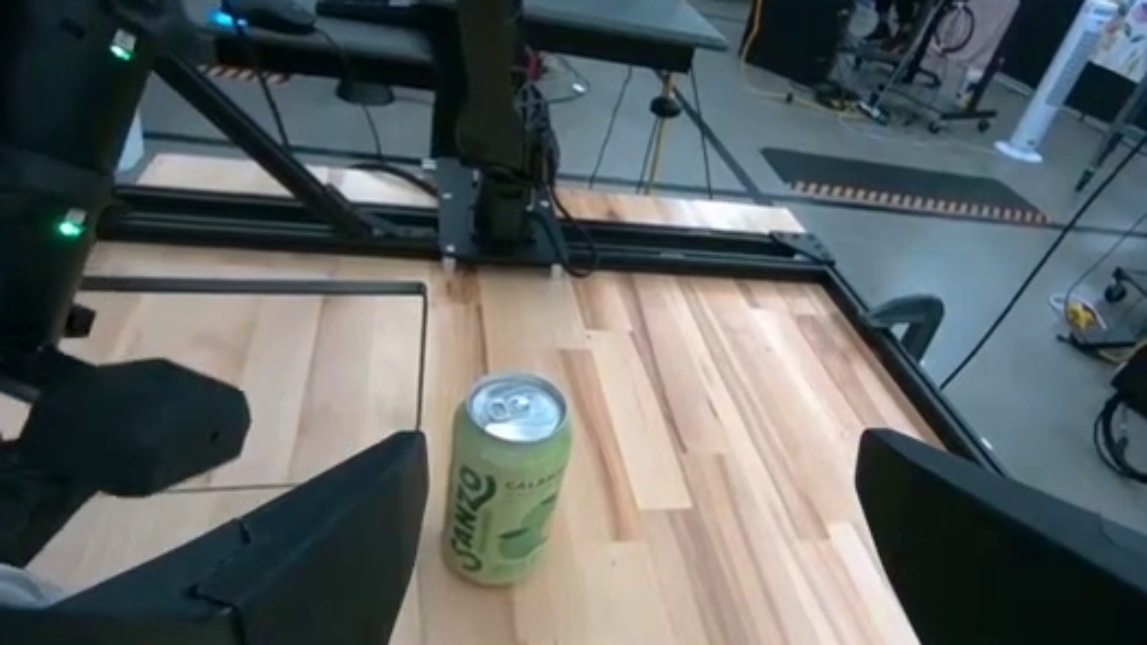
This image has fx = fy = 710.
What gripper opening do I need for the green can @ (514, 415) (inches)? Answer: 2.3 in.
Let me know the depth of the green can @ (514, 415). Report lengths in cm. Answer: 37.1 cm.
